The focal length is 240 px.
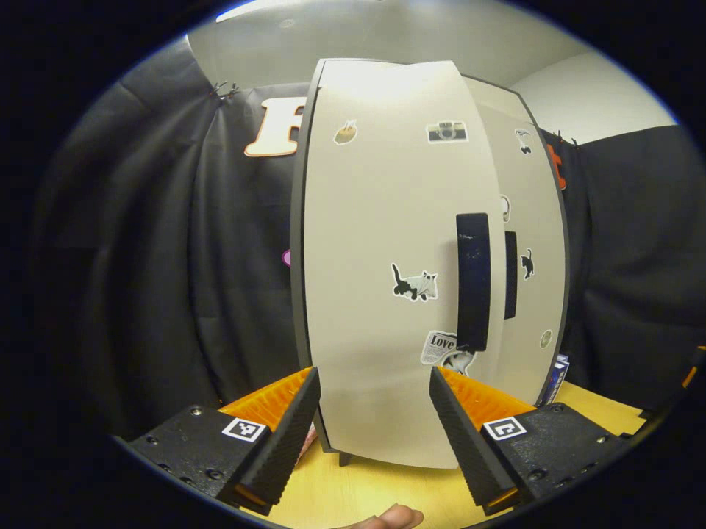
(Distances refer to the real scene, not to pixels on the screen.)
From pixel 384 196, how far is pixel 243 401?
0.846 feet

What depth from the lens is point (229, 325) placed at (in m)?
0.62

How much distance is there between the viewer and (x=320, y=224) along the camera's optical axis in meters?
0.30

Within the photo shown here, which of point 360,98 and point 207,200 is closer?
point 360,98

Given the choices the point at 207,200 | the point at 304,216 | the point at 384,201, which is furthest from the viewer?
the point at 207,200

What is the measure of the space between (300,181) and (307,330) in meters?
0.23

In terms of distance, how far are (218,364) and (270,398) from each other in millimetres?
663

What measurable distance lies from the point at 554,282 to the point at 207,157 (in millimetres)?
1008

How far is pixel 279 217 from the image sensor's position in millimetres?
649

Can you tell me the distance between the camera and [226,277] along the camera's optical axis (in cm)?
63.3

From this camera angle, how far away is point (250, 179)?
0.63 m

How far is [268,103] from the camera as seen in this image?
601 mm

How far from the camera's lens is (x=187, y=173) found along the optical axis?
0.53 m

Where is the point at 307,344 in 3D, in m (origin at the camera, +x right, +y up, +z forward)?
(-0.064, -0.123, 0.302)

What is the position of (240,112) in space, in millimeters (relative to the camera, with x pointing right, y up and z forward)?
(-422, 612, 600)

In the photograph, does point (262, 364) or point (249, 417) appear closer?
point (249, 417)

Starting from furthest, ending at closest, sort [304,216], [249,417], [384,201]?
1. [304,216]
2. [384,201]
3. [249,417]

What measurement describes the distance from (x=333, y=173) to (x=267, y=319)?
0.55 metres

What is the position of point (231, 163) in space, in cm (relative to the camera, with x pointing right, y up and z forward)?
(-39.6, 36.2, 61.5)

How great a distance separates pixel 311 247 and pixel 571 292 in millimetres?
1048

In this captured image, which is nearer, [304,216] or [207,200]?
[304,216]

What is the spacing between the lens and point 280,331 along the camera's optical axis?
670mm

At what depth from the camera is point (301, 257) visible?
1.007ft
